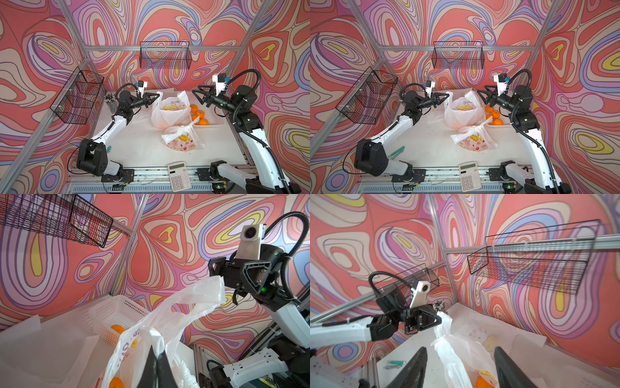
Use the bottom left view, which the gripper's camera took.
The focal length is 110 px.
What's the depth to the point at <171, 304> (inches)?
Roughly 6.0 inches from the viewpoint.
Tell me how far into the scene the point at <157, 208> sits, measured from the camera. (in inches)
The point at <157, 208> sits about 26.4 inches away.
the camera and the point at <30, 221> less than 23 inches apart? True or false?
true
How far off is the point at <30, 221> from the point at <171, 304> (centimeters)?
Straight line: 45.3 centimeters.
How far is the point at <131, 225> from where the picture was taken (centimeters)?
Close to 70.6 centimeters.
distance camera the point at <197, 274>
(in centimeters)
Maybe 67.3 centimeters.
